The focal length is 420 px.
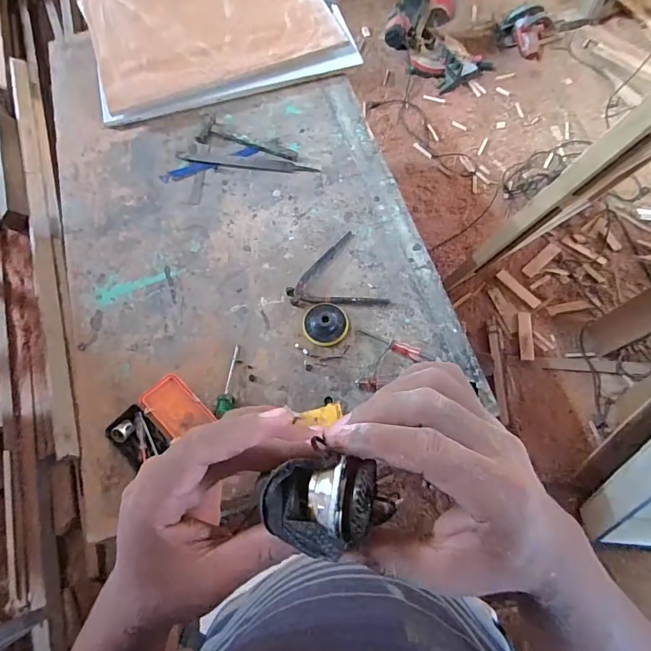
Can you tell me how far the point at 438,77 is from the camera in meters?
2.28

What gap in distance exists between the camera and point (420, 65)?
7.497 feet

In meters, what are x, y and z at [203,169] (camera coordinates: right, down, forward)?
(-0.310, -0.396, 1.060)

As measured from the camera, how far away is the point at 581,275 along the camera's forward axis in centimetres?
180.3

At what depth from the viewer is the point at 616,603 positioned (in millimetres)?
264

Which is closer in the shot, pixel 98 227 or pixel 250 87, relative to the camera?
pixel 98 227

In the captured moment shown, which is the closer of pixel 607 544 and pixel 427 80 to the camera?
pixel 607 544

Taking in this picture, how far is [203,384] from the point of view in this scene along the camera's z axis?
84.3 cm

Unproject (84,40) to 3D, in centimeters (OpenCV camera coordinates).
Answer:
(-70.9, -83.8, 122.7)

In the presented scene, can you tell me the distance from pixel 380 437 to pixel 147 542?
0.13 metres

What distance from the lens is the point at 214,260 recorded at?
3.146 ft

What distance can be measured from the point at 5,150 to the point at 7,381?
105.0cm

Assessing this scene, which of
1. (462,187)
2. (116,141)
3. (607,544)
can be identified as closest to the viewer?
(116,141)

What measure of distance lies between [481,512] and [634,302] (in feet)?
5.27

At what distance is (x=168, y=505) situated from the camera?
0.21 m

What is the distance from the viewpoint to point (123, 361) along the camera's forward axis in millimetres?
866

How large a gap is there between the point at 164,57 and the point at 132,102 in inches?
6.38

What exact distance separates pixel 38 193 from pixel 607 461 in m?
2.40

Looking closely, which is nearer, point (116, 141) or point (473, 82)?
point (116, 141)

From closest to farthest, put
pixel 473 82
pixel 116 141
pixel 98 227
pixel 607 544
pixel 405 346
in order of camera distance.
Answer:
pixel 405 346 → pixel 98 227 → pixel 116 141 → pixel 607 544 → pixel 473 82

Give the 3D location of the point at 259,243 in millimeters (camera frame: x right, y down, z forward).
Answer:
(-155, -192, 973)

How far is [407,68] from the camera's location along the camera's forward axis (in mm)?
2369

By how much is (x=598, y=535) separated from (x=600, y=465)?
0.24 meters
